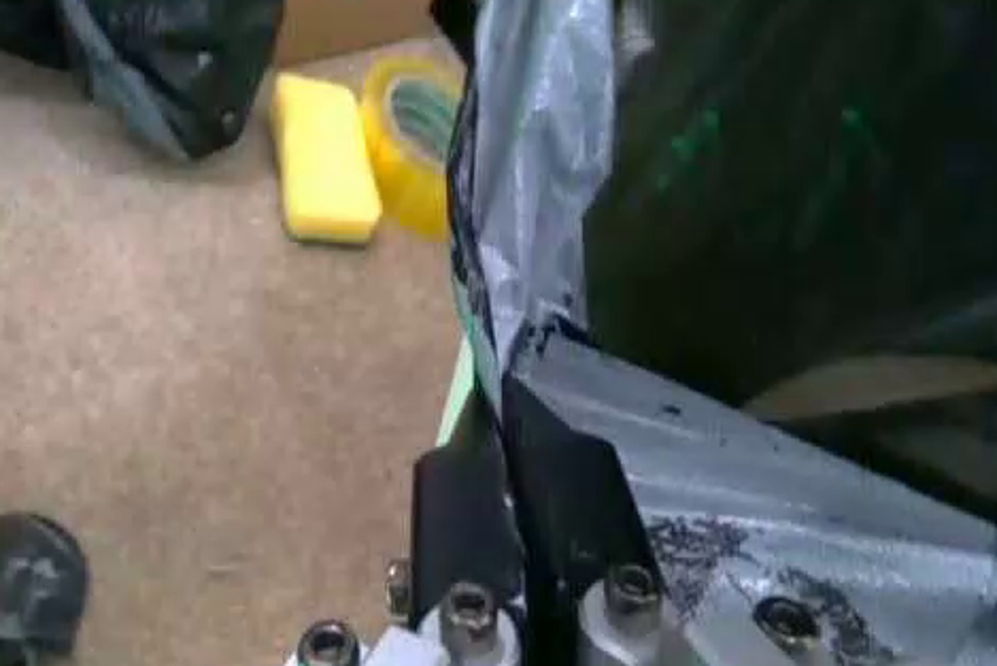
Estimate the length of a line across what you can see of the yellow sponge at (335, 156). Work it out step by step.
Actual size ≈ 6.7 cm
Opposite edges: (279, 164), (366, 152)
Size in the image = √((366 − 279)² + (164 − 152)²) = 88 px
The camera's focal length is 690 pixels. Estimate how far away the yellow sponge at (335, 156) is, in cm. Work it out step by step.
Depth = focal length × actual size / size in the image = 690 × 6.7 / 88 = 52.5 cm
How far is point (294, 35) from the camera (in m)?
0.575
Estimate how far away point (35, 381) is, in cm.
38.5
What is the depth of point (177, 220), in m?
0.474
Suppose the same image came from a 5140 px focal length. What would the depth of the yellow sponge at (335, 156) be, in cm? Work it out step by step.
Depth = focal length × actual size / size in the image = 5140 × 6.7 / 88 = 391.3 cm
